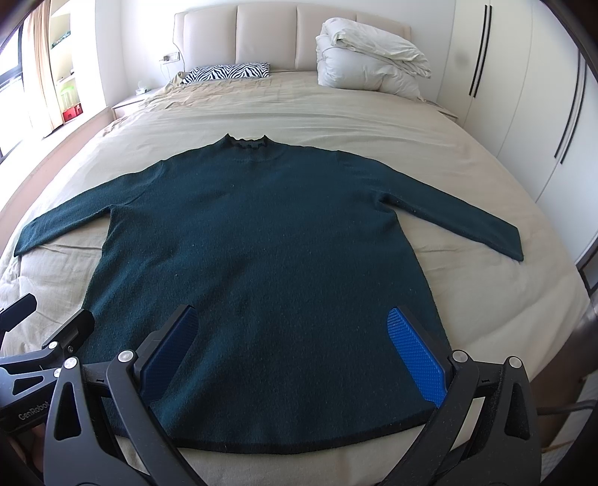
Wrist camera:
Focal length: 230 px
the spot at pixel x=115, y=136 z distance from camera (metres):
0.617
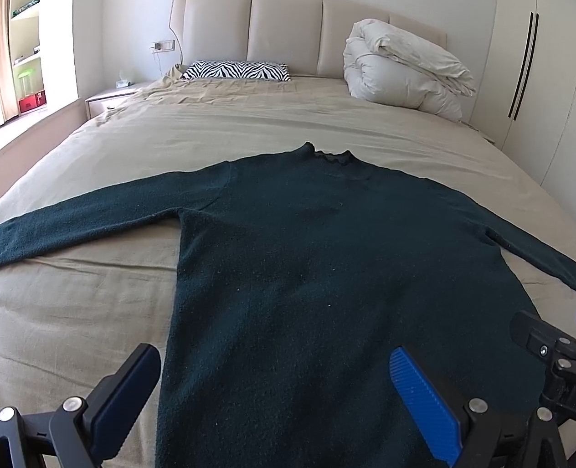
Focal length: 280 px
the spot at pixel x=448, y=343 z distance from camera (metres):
0.236
